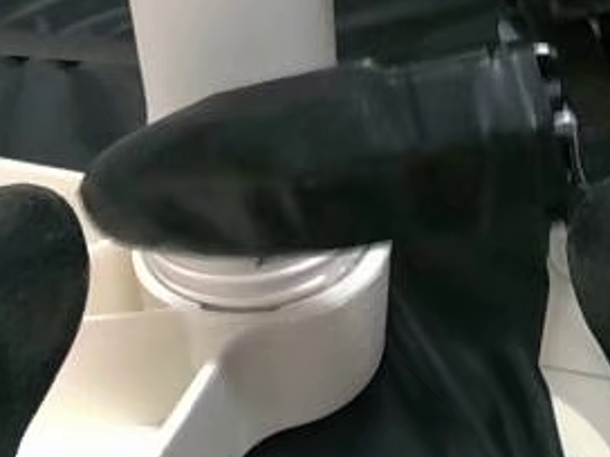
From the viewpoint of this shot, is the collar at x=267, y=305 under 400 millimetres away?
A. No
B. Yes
B
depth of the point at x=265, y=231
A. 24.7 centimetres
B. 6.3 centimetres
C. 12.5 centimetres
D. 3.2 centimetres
C
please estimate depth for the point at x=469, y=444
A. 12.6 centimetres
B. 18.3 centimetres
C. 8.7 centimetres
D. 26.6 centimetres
B
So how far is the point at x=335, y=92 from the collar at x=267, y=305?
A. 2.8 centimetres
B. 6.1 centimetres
B
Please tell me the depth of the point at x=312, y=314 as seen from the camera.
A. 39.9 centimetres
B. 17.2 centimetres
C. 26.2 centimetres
B
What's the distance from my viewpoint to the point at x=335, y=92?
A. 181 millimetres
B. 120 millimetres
B
